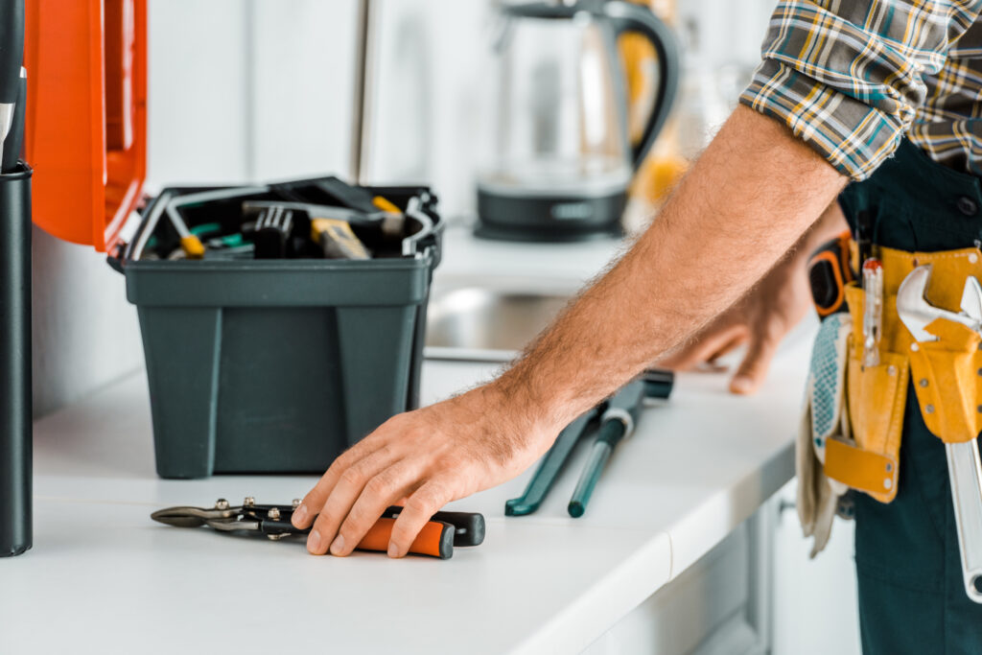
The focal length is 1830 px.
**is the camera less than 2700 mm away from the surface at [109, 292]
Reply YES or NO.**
YES

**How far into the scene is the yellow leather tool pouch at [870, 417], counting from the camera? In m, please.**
1.474 m

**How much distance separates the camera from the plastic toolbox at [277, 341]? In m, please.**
1.429 m

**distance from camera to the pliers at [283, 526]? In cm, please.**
131.4 cm

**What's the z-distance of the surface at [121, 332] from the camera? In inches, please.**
69.3 in

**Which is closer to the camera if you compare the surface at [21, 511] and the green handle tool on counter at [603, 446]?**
The surface at [21, 511]

